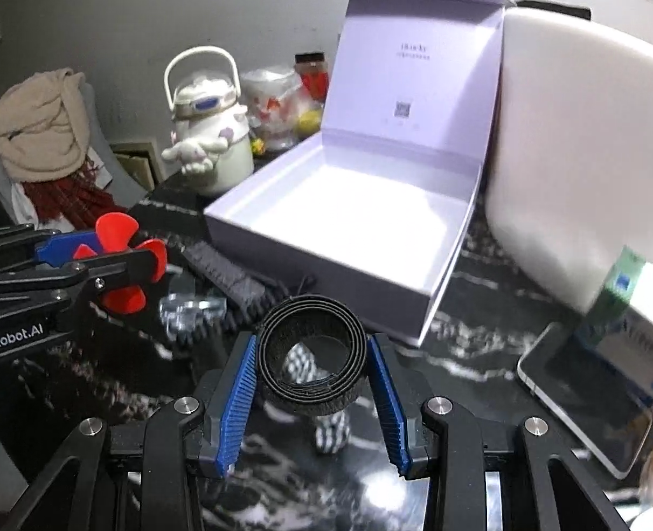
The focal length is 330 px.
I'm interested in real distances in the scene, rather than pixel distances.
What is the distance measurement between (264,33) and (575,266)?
2.326ft

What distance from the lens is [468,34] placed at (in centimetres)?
31.3

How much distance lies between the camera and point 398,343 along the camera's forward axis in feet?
0.839

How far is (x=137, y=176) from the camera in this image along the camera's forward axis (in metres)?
0.990

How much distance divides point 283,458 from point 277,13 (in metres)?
0.749

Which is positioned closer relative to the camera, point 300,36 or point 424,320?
point 424,320

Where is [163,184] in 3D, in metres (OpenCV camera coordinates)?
(-0.263, -0.130, 0.480)

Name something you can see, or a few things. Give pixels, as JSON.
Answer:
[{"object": "coiled black strap", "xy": [312, 355]}]

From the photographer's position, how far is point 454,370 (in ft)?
0.764

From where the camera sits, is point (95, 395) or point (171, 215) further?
point (171, 215)

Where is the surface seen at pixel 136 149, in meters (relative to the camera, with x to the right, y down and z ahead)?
(-0.653, -0.397, 0.955)

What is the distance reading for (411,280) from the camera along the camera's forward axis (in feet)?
0.986

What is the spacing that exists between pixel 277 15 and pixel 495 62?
1.585 feet

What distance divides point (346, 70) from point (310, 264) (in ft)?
0.991

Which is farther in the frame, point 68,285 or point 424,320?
point 424,320

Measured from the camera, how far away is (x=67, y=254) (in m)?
0.146

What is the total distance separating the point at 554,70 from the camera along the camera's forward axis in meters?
0.196

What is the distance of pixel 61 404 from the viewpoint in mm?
208
